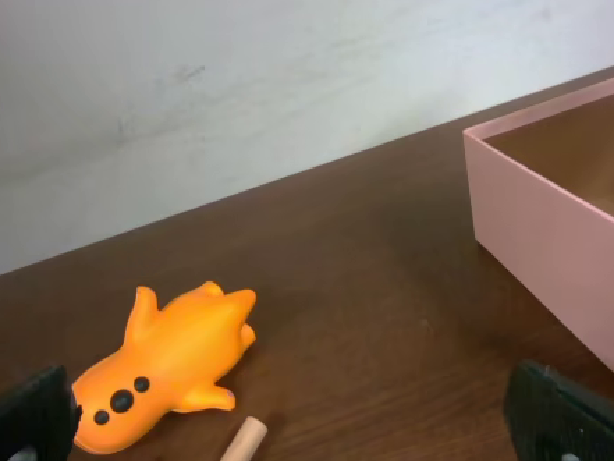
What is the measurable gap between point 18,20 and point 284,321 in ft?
1.506

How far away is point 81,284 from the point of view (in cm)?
54.2

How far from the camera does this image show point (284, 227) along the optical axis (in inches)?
20.26

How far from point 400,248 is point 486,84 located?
33.4 cm

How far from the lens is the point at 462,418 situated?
0.864 feet

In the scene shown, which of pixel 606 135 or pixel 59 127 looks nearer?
pixel 606 135

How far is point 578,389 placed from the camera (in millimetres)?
79

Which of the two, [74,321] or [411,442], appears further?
[74,321]

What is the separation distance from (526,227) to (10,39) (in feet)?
1.884

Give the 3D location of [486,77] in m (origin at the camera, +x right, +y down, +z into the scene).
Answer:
(0.242, -0.207, 0.613)

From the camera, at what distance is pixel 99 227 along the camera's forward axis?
631 mm

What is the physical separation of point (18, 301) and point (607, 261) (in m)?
0.609

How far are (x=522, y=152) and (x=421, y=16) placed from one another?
0.290 metres

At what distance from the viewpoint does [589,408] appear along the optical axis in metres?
0.073

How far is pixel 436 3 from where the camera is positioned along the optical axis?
0.558 m

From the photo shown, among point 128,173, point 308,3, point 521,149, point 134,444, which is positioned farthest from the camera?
point 128,173

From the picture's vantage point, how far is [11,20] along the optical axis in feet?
1.638

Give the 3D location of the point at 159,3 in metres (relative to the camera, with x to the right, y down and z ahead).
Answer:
(-0.171, -0.262, 0.513)

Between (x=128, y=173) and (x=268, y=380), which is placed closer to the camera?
(x=268, y=380)

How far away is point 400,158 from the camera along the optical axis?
1.900ft

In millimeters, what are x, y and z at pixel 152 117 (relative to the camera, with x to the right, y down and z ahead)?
(-198, -144, 571)

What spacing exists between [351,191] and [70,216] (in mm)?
390

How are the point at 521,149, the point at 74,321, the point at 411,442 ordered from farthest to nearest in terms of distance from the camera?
1. the point at 74,321
2. the point at 521,149
3. the point at 411,442
